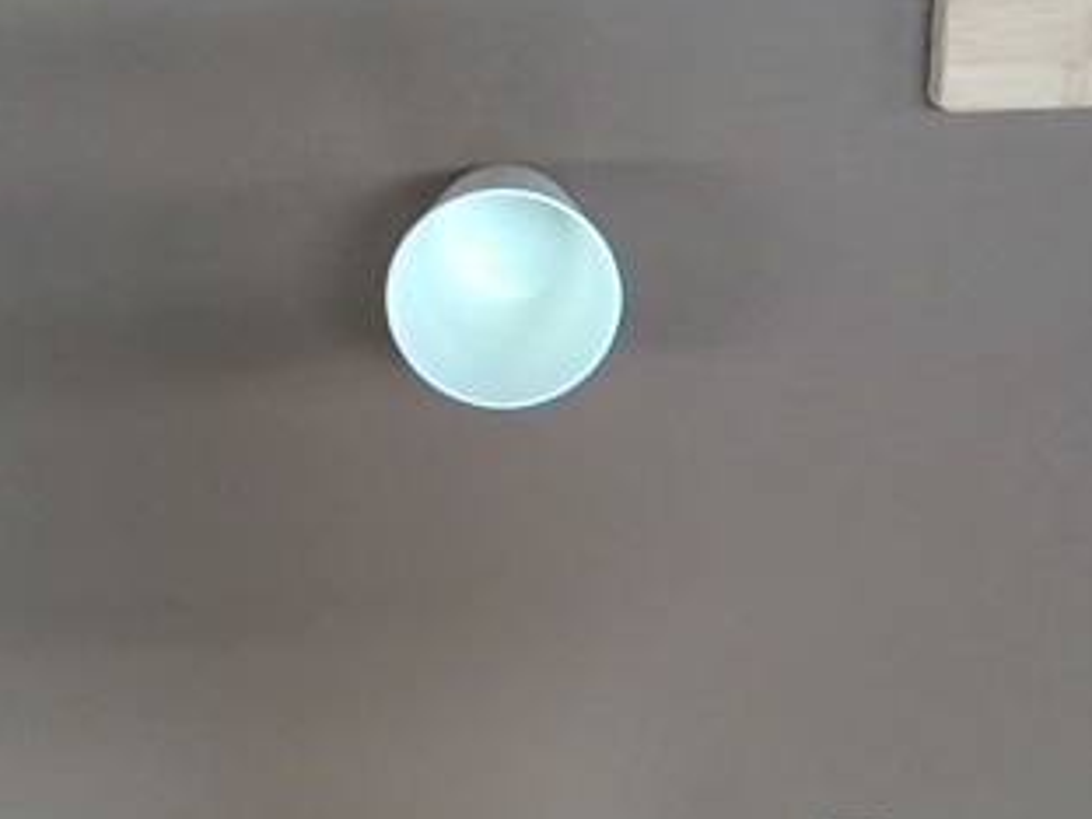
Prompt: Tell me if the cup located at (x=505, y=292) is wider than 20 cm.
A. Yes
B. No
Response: B

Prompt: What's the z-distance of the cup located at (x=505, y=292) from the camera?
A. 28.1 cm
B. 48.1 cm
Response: B

